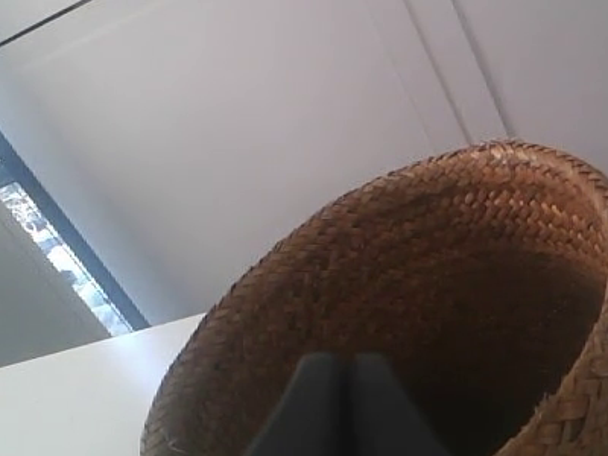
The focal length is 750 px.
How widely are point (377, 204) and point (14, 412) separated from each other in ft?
2.301

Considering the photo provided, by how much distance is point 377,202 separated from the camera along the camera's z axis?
0.488m

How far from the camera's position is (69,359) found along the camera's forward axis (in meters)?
1.047

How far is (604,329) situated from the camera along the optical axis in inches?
10.37

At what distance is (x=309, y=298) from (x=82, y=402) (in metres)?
0.531

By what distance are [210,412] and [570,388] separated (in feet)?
0.785

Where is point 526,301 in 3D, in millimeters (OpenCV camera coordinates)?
(140, 46, 469)

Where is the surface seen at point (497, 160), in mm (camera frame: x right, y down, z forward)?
(108, -38, 415)

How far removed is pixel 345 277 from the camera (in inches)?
19.91

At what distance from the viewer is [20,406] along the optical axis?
1000 mm

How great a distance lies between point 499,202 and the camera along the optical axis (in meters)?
0.434

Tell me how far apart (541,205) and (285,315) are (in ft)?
0.595

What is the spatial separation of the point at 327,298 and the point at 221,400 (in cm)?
10.3

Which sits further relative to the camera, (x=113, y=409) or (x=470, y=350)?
(x=113, y=409)

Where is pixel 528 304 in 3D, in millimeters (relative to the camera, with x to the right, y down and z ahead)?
(142, 48, 470)

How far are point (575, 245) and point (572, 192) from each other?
0.046 metres

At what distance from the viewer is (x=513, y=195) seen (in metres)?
0.422

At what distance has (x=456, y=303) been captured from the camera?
1.645ft

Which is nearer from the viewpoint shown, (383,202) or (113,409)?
(383,202)

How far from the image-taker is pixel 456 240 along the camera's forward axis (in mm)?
471
